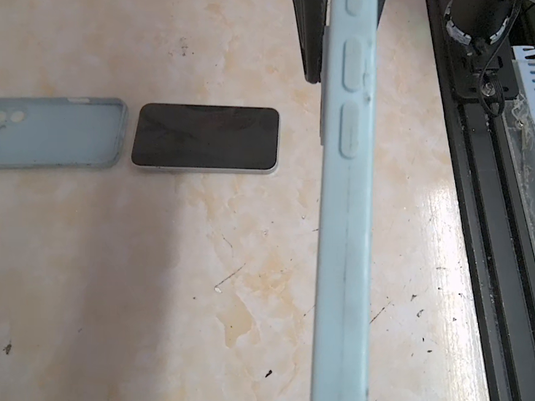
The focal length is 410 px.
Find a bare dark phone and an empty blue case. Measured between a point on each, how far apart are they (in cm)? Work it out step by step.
Bare dark phone: pixel (205, 137), depth ≈ 42.6 cm
Empty blue case: pixel (46, 134), depth ≈ 43.0 cm
Gap across the image ≈ 16.7 cm
Depth gap = 43.0 - 42.6 = 0.4 cm
Straight-line distance = √(gap across the image² + depth gap²) = √(16.7² + 0.4²) = 16.7 cm
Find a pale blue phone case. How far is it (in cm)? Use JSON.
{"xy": [345, 235], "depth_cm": 7.7}
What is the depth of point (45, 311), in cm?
36.5
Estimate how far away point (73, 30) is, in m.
0.482
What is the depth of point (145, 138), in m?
0.423
